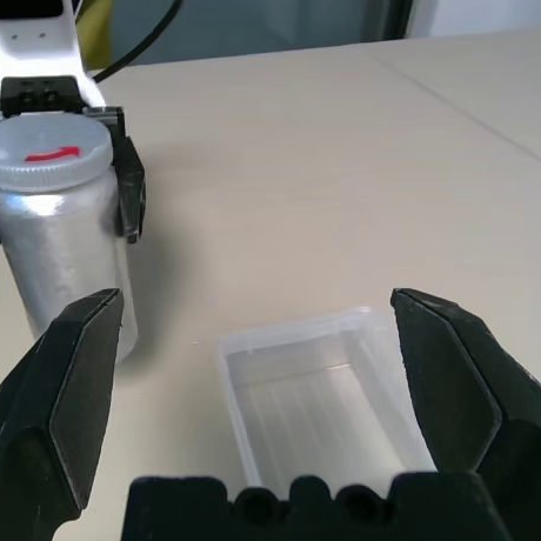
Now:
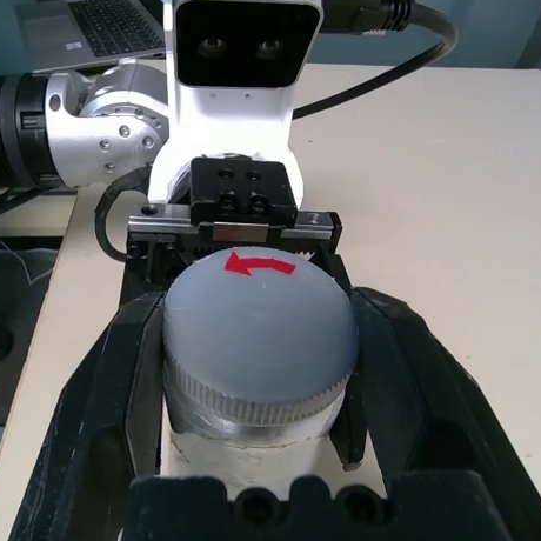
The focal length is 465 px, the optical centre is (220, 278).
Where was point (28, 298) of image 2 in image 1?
out of view
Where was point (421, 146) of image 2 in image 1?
[257, 103]
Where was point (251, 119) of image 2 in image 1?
[47, 52]
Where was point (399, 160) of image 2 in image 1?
[239, 116]
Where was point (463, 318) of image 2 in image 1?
[298, 216]
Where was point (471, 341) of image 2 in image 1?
[305, 231]
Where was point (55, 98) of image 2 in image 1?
out of view
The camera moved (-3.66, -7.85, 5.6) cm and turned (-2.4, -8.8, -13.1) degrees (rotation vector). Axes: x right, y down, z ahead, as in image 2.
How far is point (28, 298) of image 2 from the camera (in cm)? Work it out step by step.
Same point in image 1: out of view, so can't triangulate
Depth by eye ~ 139.1 cm
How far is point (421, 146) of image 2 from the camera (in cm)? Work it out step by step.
Same point in image 1: (257, 103)
Lens distortion: small
With the camera's turn undone = (257, 103) rotated by (2.4, 8.8, 13.1) degrees = (374, 97)
Disparity in y = 97 - 146 = -49 px
Pixels from centre = 97 - 278 = -181 px
Depth = (focal length * move down - pixels from centre * move ahead) / disparity = (465 * (-7.85) - (-181) * 5.6) / (-49) = (-3650.25 - (-1013.6)) / (-49) = -2636.65 / (-49) = 53.8 cm
